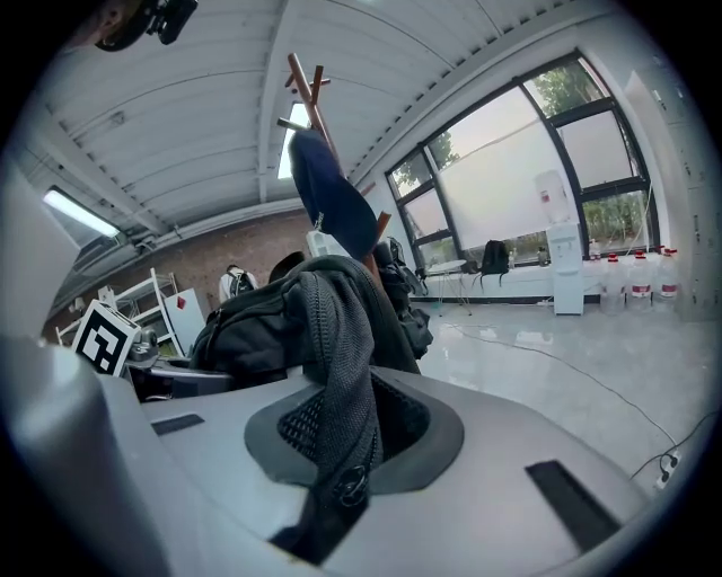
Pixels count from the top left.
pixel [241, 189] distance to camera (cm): 222.2
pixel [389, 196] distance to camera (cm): 294.7
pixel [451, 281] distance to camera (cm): 231.9
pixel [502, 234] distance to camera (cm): 175.4
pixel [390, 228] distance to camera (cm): 316.2
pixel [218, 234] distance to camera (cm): 241.1
